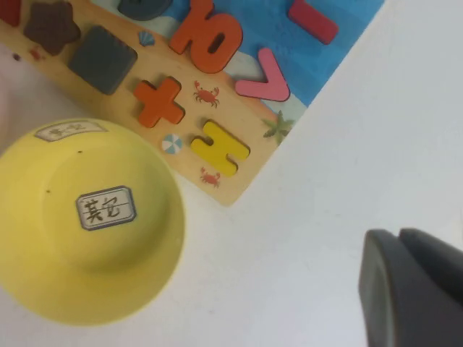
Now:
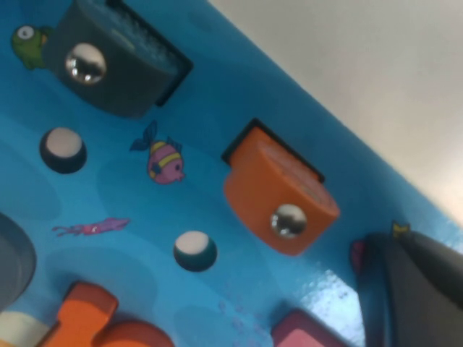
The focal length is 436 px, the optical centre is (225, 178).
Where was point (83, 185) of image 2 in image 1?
out of view
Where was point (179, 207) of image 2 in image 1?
out of view
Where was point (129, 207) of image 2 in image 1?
out of view
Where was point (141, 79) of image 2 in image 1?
out of view
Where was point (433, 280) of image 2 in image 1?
on the gripper
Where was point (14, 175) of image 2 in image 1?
out of view
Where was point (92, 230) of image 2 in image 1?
out of view
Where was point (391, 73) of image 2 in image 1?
out of view
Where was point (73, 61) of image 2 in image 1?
out of view
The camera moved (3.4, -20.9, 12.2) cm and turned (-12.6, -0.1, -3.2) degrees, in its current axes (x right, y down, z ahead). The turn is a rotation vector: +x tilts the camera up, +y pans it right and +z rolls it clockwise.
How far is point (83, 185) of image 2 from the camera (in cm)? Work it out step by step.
Same point in image 1: out of view, so can't triangulate
Estimated depth ≈ 12.4 cm
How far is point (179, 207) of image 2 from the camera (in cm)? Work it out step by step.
Same point in image 1: out of view, so can't triangulate
Estimated depth ≈ 12.4 cm
